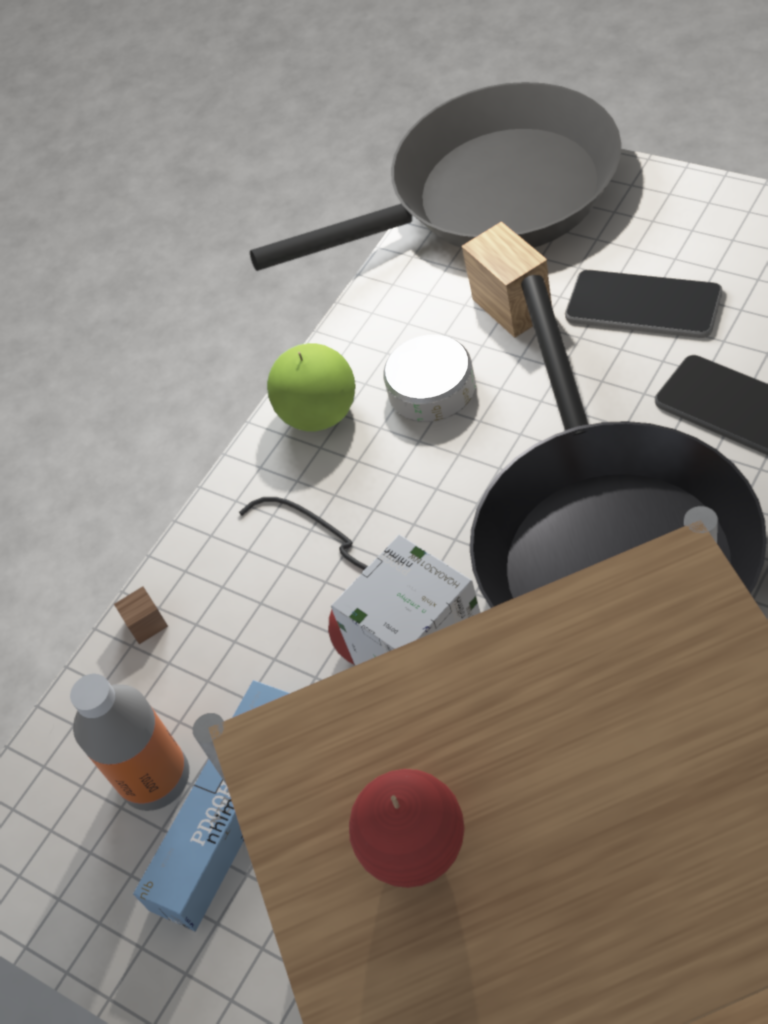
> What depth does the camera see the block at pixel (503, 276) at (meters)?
1.26
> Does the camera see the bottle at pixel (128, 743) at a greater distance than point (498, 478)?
No
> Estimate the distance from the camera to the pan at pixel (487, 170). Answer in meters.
1.46
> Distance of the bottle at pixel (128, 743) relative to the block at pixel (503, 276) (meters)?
0.56
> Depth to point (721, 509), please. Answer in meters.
1.14
